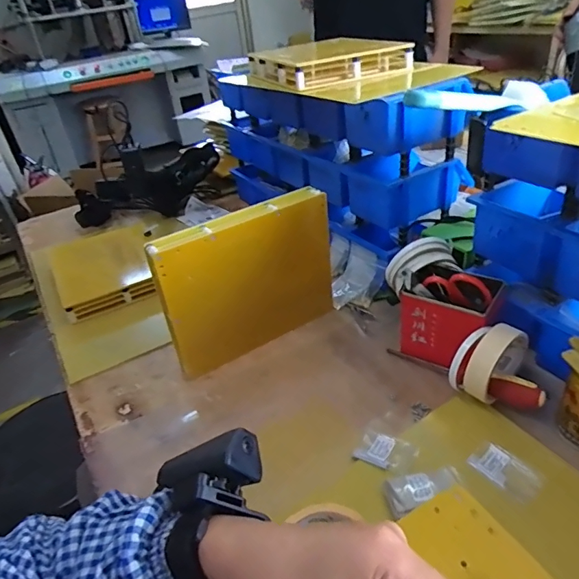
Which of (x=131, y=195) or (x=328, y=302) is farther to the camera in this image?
(x=131, y=195)

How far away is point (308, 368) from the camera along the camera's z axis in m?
0.613

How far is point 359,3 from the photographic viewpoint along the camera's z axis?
1.502 m

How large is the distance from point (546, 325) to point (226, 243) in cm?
40.1

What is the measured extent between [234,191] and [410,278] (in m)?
0.689

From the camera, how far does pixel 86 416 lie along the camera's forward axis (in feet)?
1.917

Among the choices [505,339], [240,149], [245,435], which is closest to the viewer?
[245,435]

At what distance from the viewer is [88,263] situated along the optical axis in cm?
89.7

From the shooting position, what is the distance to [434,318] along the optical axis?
553mm

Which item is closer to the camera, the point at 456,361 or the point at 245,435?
the point at 245,435

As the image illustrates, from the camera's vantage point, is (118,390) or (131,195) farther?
(131,195)

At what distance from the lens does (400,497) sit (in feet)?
1.456

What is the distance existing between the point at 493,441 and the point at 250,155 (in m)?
0.752

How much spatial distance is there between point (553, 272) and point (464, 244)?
14.0cm

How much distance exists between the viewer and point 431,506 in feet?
1.250

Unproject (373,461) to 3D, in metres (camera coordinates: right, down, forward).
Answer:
(0.088, 0.180, 0.480)

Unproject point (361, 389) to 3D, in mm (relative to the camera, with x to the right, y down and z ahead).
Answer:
(90, 125, 574)

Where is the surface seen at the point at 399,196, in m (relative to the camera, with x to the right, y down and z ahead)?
(0.156, -0.132, 0.652)

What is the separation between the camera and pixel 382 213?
65.9 centimetres

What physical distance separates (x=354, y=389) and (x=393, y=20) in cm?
145.8

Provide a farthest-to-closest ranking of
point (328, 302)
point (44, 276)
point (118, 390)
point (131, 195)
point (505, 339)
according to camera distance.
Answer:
point (131, 195), point (44, 276), point (328, 302), point (118, 390), point (505, 339)

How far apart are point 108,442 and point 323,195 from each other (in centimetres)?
41.3

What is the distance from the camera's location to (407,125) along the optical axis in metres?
0.602
